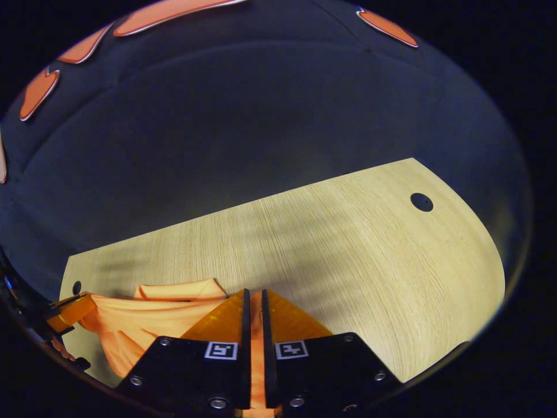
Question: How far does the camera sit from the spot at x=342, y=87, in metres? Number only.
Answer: 0.196

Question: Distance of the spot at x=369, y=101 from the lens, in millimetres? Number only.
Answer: 224

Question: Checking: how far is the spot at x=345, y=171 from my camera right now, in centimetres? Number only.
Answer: 36.4

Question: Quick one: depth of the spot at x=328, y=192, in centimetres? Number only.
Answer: 34.6

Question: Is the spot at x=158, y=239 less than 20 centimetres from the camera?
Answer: Nope

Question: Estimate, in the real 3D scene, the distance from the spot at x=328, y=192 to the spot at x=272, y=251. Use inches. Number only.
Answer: 6.6

